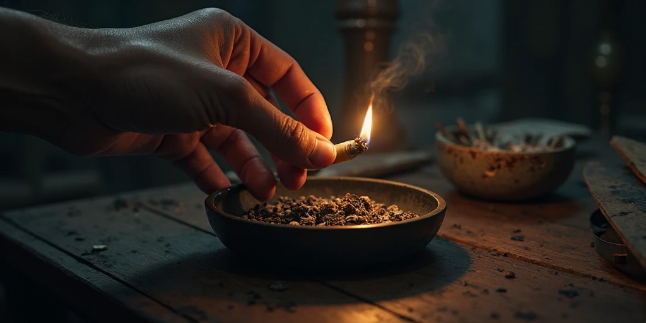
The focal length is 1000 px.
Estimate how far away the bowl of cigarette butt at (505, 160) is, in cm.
64.9
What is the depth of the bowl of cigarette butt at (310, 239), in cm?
50.6
